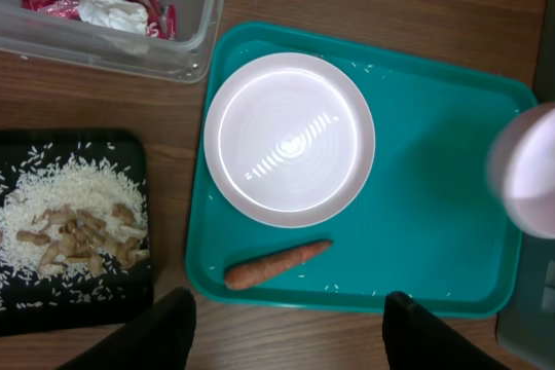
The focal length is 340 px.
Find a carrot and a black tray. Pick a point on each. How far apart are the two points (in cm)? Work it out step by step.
Carrot: pixel (250, 273), depth ~ 35.7 cm
Black tray: pixel (3, 145), depth ~ 32.1 cm
Offset across the image ~ 27.1 cm
Depth offset = 35.7 - 32.1 = 3.6 cm
Distance = sqrt(offset across the image**2 + depth offset**2) = sqrt(27.1**2 + 3.6**2) = 27.3 cm
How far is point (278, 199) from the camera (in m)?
0.374
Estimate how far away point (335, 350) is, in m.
0.404
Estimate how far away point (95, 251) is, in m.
0.337
